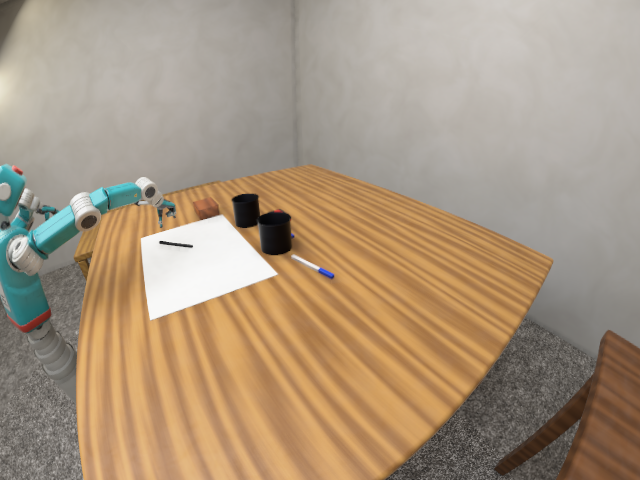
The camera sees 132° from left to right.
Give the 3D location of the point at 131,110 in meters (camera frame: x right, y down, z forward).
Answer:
(-1.766, -1.213, 1.996)

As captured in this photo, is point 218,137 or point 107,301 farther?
point 218,137

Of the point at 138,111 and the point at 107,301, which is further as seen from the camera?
the point at 138,111

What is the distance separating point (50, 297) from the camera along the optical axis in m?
1.609

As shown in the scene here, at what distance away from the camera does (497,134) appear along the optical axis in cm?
136.5

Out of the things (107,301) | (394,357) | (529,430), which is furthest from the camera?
(529,430)

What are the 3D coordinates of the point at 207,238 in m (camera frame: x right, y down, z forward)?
(-0.398, -0.005, 0.932)

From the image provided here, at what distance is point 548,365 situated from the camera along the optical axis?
1.117m

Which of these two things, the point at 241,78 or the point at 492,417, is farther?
the point at 241,78

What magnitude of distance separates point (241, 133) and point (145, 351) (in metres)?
2.719

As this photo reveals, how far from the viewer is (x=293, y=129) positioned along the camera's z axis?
3.119 meters

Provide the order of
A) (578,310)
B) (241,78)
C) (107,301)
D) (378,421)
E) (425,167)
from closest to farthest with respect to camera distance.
(378,421) → (107,301) → (578,310) → (425,167) → (241,78)

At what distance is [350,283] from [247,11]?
3.035 metres

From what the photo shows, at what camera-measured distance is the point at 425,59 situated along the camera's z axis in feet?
5.126

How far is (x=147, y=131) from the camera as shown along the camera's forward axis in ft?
7.145

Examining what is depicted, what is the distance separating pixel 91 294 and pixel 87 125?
221.5cm

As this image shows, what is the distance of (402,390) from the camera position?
426mm

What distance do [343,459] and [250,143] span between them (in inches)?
118.99

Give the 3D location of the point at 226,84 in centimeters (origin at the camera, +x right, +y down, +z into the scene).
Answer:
(-96.0, -159.7, 244.5)

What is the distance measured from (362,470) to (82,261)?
6.355ft

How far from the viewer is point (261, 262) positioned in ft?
2.610

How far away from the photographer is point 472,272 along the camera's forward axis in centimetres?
73.2

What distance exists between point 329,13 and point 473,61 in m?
1.585
